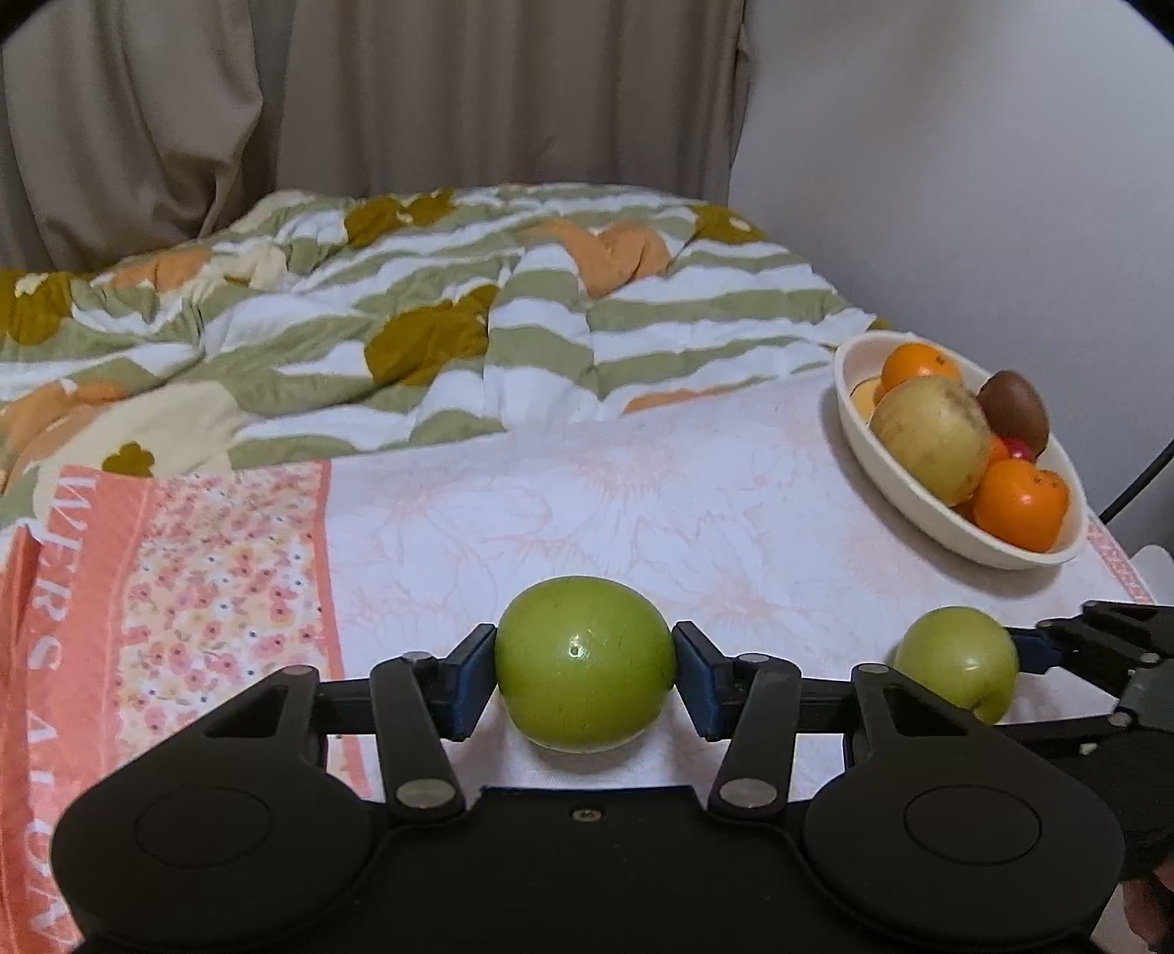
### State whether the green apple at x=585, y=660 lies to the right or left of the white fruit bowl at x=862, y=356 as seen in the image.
Left

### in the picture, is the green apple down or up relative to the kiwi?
Down

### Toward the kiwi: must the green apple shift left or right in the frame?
Right

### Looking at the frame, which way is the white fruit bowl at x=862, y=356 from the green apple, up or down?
Up

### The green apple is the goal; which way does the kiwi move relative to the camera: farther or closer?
Closer

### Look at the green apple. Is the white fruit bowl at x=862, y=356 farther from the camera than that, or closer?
Farther

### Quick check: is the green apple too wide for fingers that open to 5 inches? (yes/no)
No

